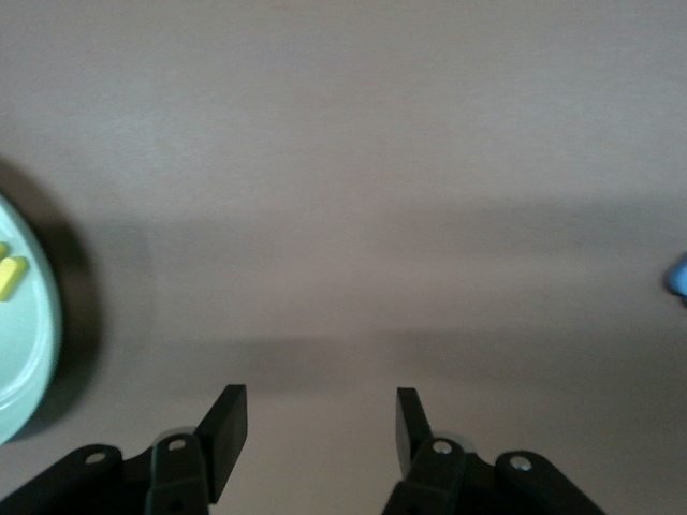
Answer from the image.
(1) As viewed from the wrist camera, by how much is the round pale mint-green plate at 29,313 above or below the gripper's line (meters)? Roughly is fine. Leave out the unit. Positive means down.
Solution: -0.02
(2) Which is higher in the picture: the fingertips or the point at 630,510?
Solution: the fingertips
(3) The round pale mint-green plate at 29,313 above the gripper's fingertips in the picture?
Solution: yes
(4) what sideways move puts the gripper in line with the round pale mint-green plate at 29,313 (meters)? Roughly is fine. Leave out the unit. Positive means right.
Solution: -0.18
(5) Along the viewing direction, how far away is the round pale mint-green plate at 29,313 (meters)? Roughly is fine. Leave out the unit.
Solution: 0.25
